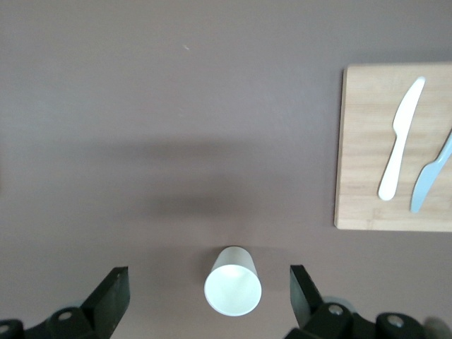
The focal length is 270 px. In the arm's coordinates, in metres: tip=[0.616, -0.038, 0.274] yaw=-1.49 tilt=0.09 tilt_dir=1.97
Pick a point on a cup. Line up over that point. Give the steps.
Cup: at (244, 292)
Spot straight below the gripper: (233, 184)
Gap right in the picture ≈ 0.018 m
Gap up in the picture ≈ -0.148 m
Picture right, in the arm's axes = (cos(yaw), sin(yaw)) = (cos(-1.49), sin(-1.49)) = (0.081, -0.997)
Picture up, in the arm's axes = (-sin(yaw), cos(yaw)) = (0.997, 0.081)
Move = gap right · picture right + gap up · picture up = 0.018 · (0.081, -0.997) + (-0.148) · (0.997, 0.081) = (-0.146, -0.030) m
Goal = tip + move = (0.616, -0.038) + (-0.146, -0.030) = (0.470, -0.068) m
Distance to move = √((-0.146)² + (-0.030)²) = 0.149 m
Lined up before the move (within 0.02 m)? 0.149 ≥ 0.02, so no
